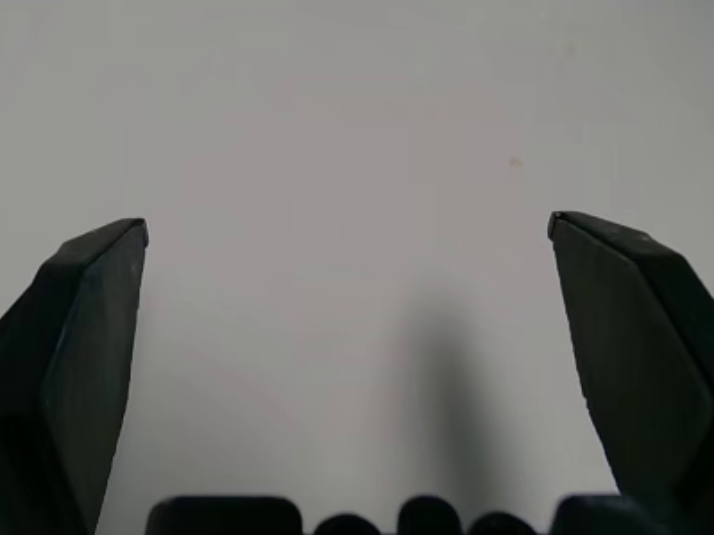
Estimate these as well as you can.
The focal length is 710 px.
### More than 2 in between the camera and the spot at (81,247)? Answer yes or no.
Yes.

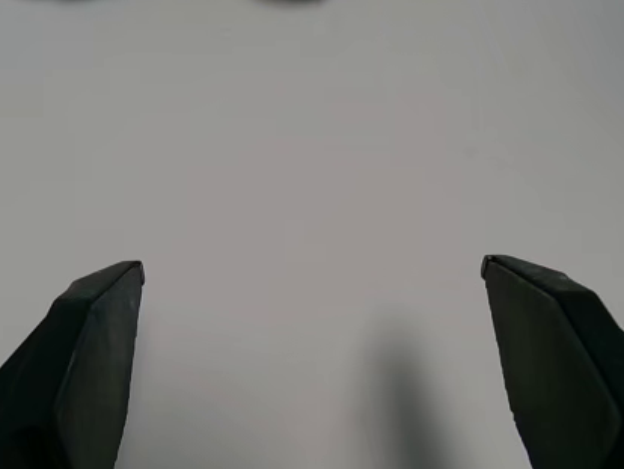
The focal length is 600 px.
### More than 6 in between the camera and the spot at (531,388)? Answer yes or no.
No.

